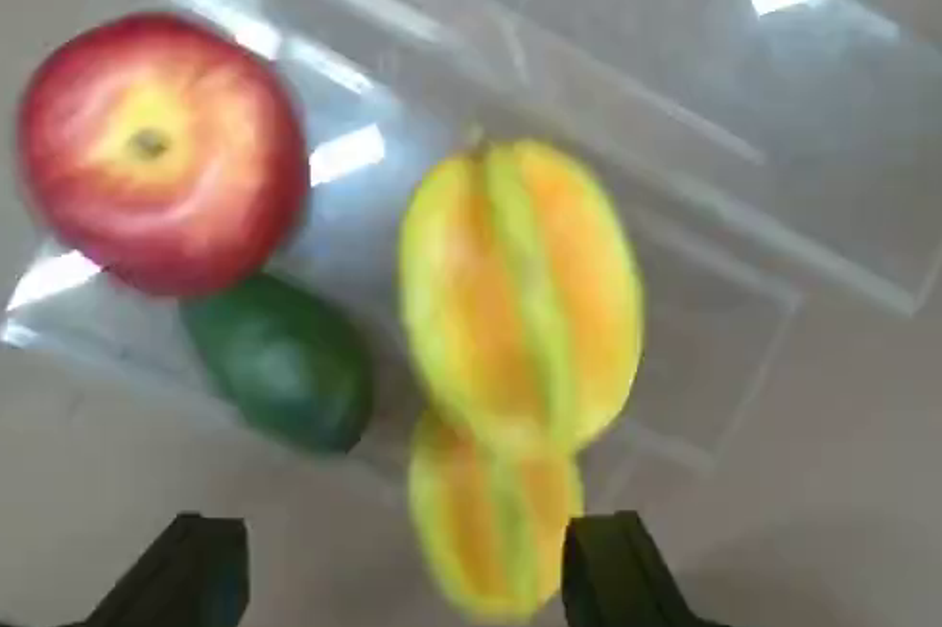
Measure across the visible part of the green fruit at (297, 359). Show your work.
True size ≈ 5.5 cm
Endpoints: (225, 396), (355, 331)
Size in the image = √((355 − 225)² + (396 − 331)²) = 145 px
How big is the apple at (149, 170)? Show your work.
True size ≈ 6.8 cm
Endpoints: (90, 257), (235, 45)
Size in the image = √((235 − 90)² + (257 − 45)²) = 257 px
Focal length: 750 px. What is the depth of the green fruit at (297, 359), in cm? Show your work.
Depth = focal length × true size ÷ size in the image = 750 × 5.5 ÷ 145 = 28.4 cm
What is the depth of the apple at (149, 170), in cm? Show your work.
Depth = focal length × true size ÷ size in the image = 750 × 6.8 ÷ 257 = 19.8 cm
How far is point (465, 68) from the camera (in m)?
0.359
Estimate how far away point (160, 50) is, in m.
0.192
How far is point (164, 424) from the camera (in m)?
0.355
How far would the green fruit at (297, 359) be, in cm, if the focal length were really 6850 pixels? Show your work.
Depth = focal length × true size ÷ size in the image = 6850 × 5.5 ÷ 145 = 259.8 cm
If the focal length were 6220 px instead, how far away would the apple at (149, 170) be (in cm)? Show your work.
Depth = focal length × true size ÷ size in the image = 6220 × 6.8 ÷ 257 = 164.6 cm
